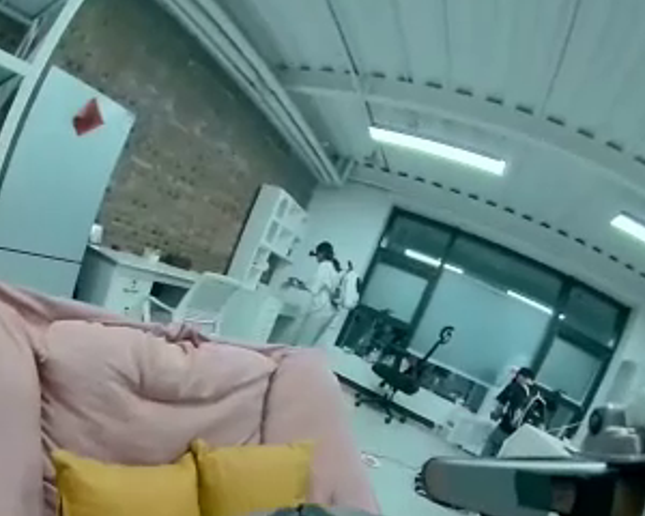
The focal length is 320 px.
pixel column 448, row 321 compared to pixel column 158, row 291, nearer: Pixel column 158, row 291.
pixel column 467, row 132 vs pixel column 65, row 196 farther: Pixel column 467, row 132.
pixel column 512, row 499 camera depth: 0.11 m.
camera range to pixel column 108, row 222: 2.15 m.
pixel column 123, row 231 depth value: 2.28 m.
